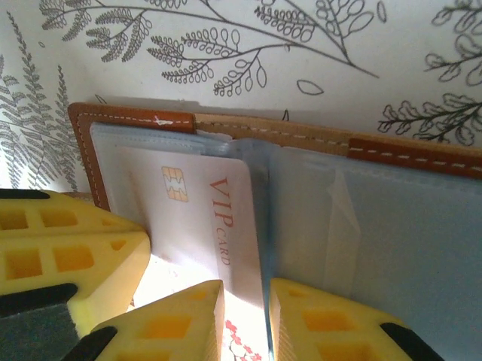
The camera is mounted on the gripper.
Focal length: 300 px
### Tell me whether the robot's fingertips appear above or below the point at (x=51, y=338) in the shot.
above

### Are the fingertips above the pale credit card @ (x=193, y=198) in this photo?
no

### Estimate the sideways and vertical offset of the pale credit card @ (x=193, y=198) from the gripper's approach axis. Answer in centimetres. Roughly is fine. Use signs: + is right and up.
[-2, 3]

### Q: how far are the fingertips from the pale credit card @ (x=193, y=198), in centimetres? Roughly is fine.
3

